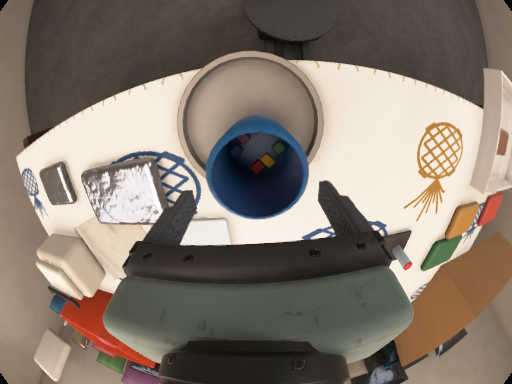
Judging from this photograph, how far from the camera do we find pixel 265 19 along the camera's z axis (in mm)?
546

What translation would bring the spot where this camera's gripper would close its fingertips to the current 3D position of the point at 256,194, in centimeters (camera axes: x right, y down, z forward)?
(0.1, 0.1, 9.2)

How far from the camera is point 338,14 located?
2.164 feet

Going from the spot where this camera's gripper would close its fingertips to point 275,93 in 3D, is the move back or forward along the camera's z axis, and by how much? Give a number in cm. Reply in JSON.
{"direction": "forward", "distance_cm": 9.3}

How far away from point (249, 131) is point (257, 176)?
0.510ft

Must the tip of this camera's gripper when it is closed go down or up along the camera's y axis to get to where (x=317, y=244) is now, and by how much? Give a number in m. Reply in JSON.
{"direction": "down", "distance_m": 0.019}

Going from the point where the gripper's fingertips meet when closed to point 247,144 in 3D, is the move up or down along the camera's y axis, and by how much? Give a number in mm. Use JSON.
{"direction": "up", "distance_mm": 78}

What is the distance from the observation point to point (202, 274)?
0.206 ft

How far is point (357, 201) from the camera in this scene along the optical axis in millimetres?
348

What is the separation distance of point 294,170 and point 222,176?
0.092 meters

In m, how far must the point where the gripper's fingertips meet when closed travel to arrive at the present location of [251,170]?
0.153

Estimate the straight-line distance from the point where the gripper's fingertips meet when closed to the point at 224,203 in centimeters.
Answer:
5.4

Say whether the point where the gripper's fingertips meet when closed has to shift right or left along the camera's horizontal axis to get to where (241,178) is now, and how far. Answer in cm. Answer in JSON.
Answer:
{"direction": "left", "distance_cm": 2.2}

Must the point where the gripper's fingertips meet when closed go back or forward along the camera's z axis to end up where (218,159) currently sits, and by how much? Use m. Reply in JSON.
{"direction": "forward", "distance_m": 0.068}

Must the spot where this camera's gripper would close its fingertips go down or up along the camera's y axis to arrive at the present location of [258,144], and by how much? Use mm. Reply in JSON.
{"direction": "up", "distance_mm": 78}

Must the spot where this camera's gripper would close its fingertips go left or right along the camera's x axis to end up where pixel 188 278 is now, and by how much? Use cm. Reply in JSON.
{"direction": "left", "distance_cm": 2.4}

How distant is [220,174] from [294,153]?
9.8cm

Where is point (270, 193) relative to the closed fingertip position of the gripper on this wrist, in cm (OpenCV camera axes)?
(1.9, -0.1, 8.8)

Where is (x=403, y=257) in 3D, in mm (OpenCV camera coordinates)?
(376, 167, 358)

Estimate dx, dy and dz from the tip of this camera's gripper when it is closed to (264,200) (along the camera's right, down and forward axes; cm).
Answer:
(1.1, 0.8, 7.6)
